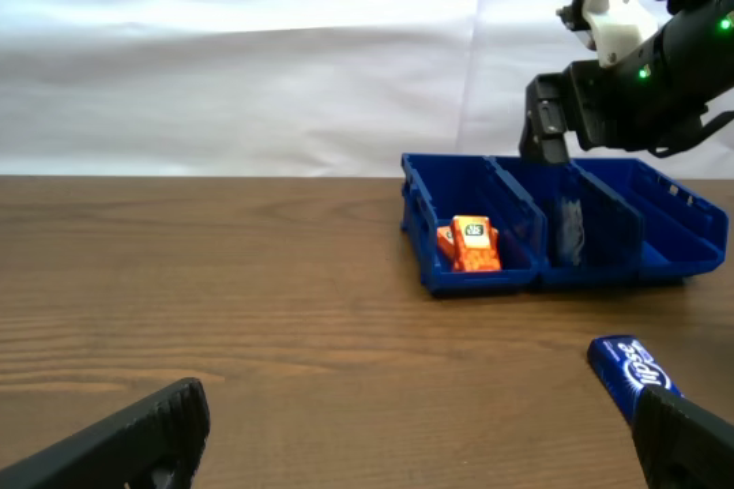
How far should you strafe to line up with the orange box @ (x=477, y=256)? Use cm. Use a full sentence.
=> Compared with the fingertips, the orange box @ (x=477, y=256) sits off to the side by 4.1 cm to the right.
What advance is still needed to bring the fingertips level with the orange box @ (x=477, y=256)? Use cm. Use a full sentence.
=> The approach-axis offset between the TCP and the orange box @ (x=477, y=256) is 28.8 cm.
